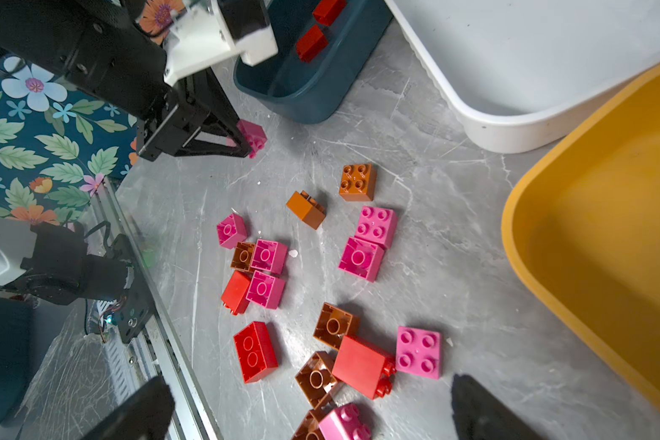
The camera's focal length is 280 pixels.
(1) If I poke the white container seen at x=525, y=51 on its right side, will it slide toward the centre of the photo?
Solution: yes
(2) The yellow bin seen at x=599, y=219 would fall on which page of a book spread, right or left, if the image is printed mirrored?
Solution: left
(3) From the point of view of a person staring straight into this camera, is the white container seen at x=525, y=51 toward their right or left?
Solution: left
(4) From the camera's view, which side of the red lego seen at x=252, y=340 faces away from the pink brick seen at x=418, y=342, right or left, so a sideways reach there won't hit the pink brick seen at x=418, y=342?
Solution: left
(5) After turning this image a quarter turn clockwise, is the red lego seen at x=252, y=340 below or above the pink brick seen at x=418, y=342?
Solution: above
